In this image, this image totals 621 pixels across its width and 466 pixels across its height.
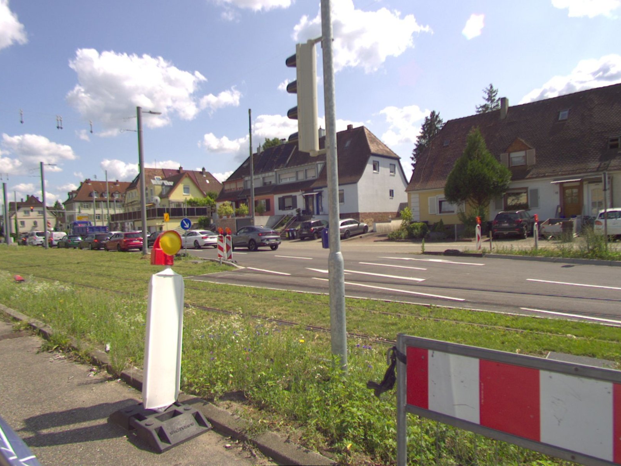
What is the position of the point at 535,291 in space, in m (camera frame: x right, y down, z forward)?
(4.80, 1.22, 8.38)

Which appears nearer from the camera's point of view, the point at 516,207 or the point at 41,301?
the point at 41,301

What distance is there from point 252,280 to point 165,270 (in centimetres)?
577

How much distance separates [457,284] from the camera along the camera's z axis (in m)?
9.54

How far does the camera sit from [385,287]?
9694 millimetres

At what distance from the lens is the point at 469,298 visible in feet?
25.9

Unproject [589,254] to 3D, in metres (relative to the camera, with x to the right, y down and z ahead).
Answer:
(9.28, 0.68, 13.05)

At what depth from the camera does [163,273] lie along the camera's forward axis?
1486 centimetres

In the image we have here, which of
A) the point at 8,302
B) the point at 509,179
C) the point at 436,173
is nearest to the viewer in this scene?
the point at 8,302

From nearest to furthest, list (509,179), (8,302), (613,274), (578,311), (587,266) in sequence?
(578,311) < (8,302) < (613,274) < (587,266) < (509,179)

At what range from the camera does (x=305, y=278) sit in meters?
12.1

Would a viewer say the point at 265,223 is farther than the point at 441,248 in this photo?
Yes

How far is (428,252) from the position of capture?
1741 cm

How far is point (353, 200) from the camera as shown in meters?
35.5

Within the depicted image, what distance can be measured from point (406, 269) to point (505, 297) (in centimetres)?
442

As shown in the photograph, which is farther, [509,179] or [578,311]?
[509,179]

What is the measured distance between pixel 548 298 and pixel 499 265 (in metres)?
5.39

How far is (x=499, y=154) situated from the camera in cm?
2852

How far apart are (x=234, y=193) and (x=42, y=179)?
66.5ft

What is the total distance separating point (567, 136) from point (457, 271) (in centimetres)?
2074

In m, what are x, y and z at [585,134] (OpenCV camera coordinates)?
(17.80, -6.22, 25.45)

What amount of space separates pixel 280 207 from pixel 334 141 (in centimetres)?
3876

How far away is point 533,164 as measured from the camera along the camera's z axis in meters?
26.3
